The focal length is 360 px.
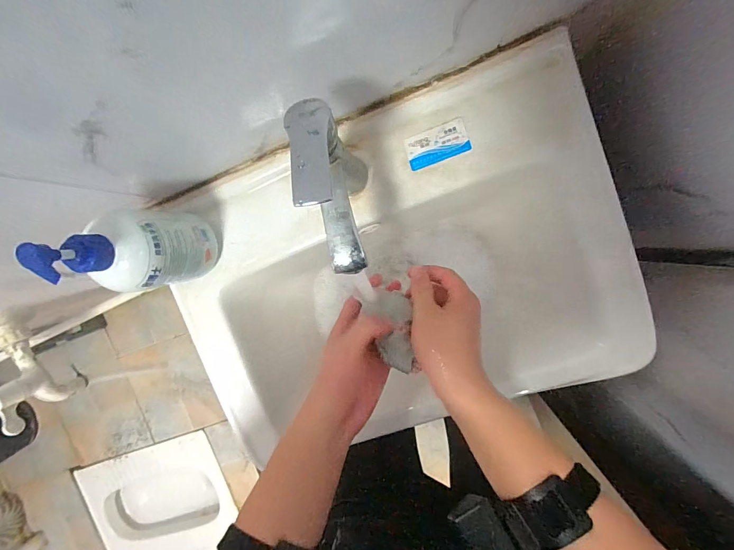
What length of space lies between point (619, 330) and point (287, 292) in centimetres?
39.1

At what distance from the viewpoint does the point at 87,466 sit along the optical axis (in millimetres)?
1162

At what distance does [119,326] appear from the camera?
43.16 inches

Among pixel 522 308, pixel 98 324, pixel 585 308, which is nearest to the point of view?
pixel 585 308

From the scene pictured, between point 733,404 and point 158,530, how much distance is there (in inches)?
64.68

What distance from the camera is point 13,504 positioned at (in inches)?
47.14

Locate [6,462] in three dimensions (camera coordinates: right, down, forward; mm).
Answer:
(-1151, 599, 1144)

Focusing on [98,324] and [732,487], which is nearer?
[732,487]

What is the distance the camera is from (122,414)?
1.147 metres

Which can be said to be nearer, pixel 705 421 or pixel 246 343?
pixel 246 343

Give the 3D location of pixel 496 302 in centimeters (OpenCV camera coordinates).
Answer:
(16.7, 3.5, 46.2)

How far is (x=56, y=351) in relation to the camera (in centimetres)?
108.8

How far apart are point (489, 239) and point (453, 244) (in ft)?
0.155

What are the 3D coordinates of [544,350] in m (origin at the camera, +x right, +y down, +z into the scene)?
(0.206, 0.088, 0.415)

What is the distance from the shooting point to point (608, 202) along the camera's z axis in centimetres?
36.8

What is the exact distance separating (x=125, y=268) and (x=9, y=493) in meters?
1.464

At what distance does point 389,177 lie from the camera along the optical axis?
391mm

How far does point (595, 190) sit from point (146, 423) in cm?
133.7

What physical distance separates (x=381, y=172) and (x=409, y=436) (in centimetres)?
70.3

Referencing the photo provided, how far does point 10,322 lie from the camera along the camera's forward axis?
461 millimetres

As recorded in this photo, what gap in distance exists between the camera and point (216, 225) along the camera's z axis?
1.379 feet

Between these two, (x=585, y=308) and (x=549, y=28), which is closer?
(x=549, y=28)

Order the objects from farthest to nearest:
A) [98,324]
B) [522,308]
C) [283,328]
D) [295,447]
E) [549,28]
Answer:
[98,324]
[283,328]
[522,308]
[549,28]
[295,447]
